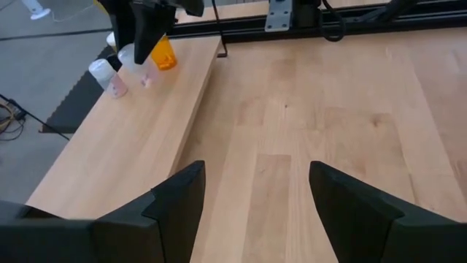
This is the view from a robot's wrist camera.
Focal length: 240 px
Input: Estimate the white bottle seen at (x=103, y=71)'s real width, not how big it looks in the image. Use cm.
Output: The white bottle seen at (x=103, y=71): about 3.2 cm.
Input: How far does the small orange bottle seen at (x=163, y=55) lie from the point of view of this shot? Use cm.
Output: Depth: 41.4 cm.
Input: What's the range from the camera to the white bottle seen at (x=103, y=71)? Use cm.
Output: Close to 37.4 cm.
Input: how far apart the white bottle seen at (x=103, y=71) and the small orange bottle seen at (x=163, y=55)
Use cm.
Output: Best guess: 10.1 cm.
